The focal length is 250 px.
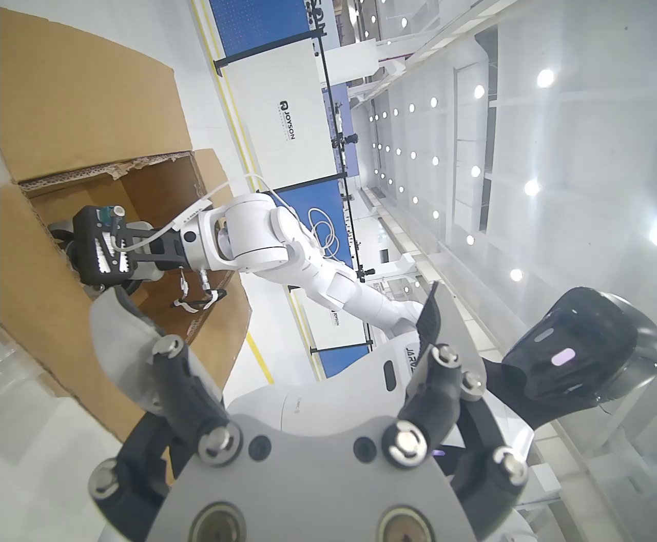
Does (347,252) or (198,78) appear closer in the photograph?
(198,78)

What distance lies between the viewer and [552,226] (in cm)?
387.4

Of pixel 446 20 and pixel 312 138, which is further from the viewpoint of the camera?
pixel 446 20

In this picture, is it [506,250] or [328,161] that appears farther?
[506,250]

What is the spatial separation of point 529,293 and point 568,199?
71.98 inches

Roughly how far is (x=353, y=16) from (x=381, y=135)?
2.99m

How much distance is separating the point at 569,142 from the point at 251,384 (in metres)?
5.45

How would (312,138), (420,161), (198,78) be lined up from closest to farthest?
(198,78)
(312,138)
(420,161)

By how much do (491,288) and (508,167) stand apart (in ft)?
8.49

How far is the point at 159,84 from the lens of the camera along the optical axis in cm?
31.1

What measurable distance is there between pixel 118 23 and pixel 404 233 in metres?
7.69

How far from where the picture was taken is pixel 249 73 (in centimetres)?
244.4

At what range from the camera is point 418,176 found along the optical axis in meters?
7.10

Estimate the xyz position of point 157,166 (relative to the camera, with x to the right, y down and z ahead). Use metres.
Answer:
(-0.274, -0.190, 0.418)

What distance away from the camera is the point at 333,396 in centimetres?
53.6

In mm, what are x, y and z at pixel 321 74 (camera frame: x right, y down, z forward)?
(78, -2109, 2498)

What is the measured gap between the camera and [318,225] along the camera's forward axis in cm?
338.4

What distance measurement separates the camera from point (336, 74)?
525.8 cm

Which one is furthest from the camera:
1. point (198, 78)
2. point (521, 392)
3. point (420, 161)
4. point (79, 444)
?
point (420, 161)

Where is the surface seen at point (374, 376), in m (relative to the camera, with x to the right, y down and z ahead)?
(0.125, 0.211, 0.508)

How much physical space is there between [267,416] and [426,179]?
776.3 cm

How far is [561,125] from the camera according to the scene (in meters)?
3.38

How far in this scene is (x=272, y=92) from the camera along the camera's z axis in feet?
8.31
